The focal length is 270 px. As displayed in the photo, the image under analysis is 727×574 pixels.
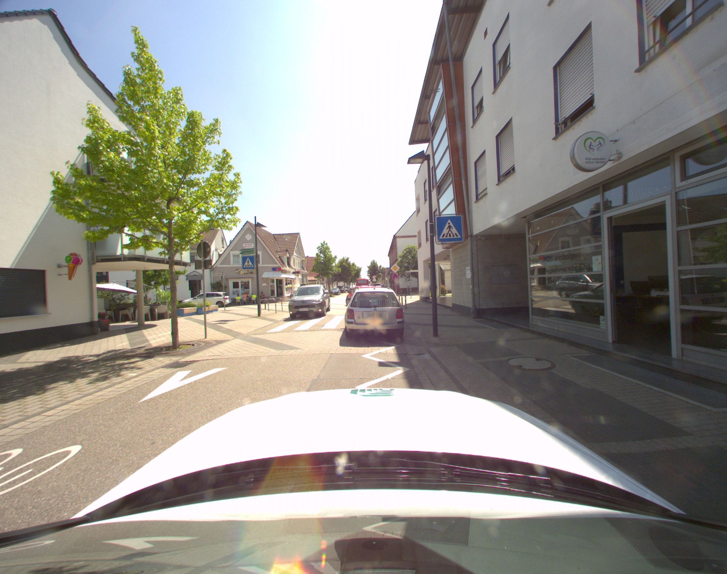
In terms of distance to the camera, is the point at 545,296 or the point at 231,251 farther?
the point at 231,251

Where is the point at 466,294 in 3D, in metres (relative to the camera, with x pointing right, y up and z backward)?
(4.15, -0.39, -11.47)

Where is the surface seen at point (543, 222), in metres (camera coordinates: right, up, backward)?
(5.66, 2.00, -8.79)

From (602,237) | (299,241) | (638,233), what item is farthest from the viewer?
(299,241)

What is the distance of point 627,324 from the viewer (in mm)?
6722

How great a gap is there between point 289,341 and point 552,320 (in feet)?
22.9

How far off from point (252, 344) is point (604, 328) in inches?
329

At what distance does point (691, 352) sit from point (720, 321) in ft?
2.11

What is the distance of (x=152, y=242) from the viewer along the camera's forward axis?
763 cm

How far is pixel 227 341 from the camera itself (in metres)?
8.57

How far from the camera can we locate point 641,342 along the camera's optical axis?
497cm

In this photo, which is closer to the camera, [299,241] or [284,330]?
[284,330]

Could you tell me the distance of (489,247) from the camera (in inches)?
412

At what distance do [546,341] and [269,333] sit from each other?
8304 mm

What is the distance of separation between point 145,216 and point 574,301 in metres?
11.3

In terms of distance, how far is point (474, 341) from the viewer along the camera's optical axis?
22.1ft

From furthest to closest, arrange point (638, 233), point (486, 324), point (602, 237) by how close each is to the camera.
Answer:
point (638, 233), point (486, 324), point (602, 237)

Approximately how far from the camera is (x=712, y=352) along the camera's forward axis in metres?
3.61

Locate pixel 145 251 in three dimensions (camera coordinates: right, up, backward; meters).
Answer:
(-6.54, 0.98, -8.00)

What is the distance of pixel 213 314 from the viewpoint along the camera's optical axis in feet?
60.1

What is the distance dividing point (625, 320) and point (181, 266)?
16.9 meters

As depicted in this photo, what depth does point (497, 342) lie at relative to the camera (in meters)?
6.49

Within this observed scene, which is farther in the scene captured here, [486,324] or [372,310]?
[486,324]
